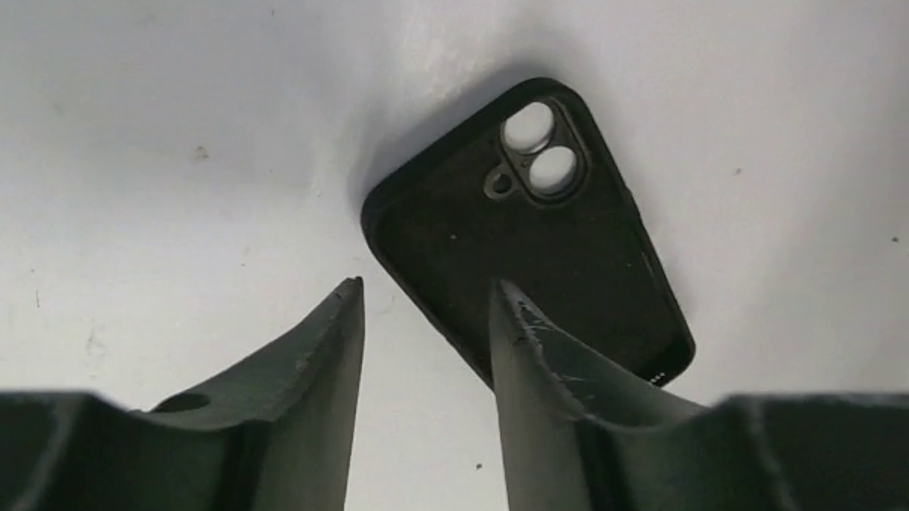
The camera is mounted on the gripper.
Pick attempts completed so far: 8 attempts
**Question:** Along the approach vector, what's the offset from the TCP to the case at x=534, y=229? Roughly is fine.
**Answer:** 3 centimeters.

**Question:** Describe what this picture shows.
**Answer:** A black phone case with camera cutouts lies on a white, slightly speckled surface, with two dark gripper fingers reaching in from the bottom of the view.

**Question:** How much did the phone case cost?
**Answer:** Can't tell from the photo.

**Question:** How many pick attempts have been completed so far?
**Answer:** 8 attempts

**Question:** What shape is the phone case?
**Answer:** It is a rectangle with rounded corners.

